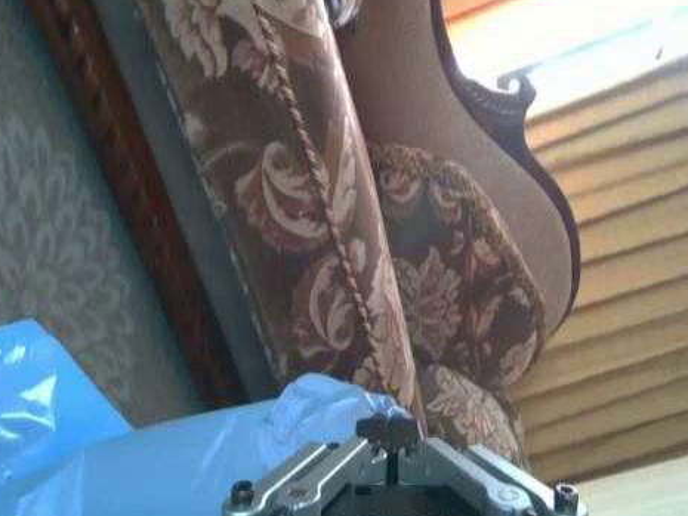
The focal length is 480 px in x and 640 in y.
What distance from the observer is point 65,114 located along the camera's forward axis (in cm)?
83.4

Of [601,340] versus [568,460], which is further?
[568,460]

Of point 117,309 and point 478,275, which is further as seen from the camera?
point 478,275

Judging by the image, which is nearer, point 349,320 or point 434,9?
point 349,320

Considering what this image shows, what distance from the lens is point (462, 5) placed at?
6.642 ft

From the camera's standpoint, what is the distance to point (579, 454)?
3159mm

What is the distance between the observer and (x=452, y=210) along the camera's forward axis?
4.633 feet

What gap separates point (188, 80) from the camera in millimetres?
650

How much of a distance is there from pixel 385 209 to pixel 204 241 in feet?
2.118

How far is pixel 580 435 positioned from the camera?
3086 millimetres

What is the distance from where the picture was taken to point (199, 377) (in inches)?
35.55

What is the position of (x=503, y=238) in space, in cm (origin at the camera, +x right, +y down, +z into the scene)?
(52.1, -4.8, 154.6)

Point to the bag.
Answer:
(105,503)

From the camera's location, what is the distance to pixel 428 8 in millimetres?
1515

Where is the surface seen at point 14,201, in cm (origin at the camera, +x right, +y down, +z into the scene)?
(-47.4, -6.1, 70.9)

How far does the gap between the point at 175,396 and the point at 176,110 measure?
0.489 m

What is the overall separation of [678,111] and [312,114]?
7.439 feet

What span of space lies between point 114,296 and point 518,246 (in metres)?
1.386
